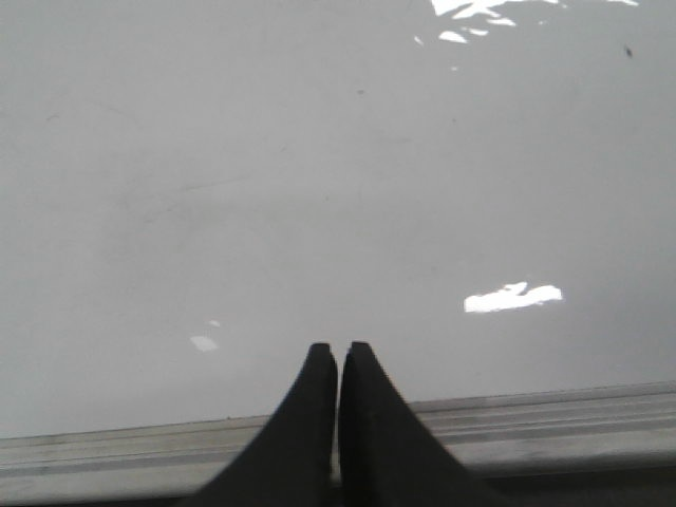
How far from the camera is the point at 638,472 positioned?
146 millimetres

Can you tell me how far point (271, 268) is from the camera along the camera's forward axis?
16.9 centimetres

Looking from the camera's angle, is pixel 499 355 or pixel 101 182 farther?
pixel 101 182

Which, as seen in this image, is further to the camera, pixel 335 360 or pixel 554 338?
pixel 554 338

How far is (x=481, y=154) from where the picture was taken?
0.524 ft

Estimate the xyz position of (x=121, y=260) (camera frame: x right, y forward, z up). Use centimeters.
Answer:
(-7.4, 17.8, -0.9)

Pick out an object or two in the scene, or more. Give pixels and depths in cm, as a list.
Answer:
- whiteboard [318, 190]: 16.8 cm

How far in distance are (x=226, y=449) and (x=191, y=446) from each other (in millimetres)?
12

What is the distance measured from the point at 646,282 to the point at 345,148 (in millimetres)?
97

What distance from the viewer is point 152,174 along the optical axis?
0.581 feet

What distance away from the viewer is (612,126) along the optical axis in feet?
0.505

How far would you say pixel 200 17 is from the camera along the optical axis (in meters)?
0.176

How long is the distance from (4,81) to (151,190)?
0.069 meters

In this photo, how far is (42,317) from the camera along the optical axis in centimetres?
18.1

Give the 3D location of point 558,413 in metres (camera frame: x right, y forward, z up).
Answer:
(0.064, 0.153, -0.053)

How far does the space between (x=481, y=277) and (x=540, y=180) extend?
0.034 metres

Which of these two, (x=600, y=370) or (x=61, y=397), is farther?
(x=61, y=397)

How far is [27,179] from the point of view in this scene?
0.605 feet
